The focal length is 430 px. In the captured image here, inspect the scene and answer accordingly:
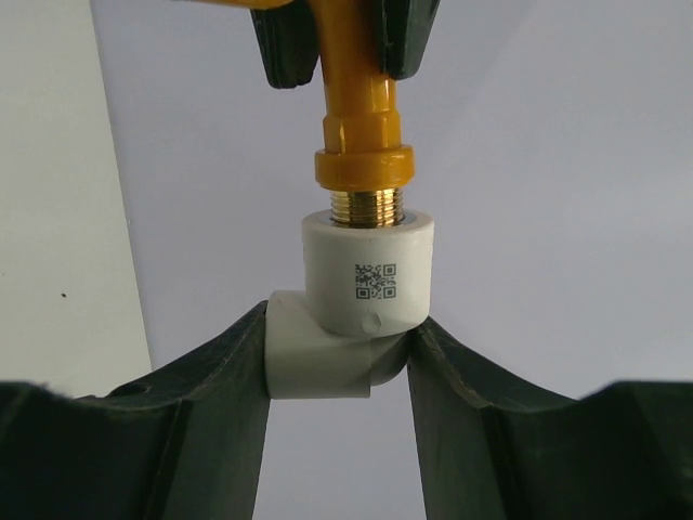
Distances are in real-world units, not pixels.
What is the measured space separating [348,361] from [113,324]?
569 millimetres

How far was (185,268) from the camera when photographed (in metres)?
0.668

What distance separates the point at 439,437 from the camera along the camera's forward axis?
0.089 m

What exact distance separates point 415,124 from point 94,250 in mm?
490

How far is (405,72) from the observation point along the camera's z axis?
0.324 feet

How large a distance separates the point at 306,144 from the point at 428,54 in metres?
0.230

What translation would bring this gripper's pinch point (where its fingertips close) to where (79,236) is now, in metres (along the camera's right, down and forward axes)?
(-0.337, -0.047, 0.382)

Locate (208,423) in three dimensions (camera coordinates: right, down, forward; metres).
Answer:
(-0.024, 0.028, 0.073)

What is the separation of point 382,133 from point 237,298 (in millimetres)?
604

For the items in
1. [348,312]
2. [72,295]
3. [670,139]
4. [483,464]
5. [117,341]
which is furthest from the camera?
[670,139]

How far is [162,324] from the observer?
67.6 centimetres

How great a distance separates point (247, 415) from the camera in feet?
0.329

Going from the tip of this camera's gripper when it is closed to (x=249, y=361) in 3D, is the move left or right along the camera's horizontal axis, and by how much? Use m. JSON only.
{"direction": "left", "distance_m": 0.021}

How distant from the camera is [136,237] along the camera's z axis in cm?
66.4

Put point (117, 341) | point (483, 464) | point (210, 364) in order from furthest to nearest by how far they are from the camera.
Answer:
point (117, 341), point (210, 364), point (483, 464)

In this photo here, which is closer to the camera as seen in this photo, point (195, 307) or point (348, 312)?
point (348, 312)

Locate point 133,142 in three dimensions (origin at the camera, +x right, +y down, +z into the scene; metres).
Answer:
(-0.332, -0.181, 0.651)

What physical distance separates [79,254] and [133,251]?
0.456 ft

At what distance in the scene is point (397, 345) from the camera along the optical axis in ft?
0.389

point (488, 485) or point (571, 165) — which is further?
point (571, 165)

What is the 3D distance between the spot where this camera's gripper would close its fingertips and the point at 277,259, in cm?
52.9

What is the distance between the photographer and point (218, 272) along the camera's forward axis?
66.9 centimetres

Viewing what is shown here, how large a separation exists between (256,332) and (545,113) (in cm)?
67.2

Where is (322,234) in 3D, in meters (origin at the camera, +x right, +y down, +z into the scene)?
(-0.007, -0.006, 0.110)

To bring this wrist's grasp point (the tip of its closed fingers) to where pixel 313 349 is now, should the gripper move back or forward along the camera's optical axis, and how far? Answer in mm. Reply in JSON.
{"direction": "back", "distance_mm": 34}

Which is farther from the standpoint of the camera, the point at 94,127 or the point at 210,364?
the point at 94,127

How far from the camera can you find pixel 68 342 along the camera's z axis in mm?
485
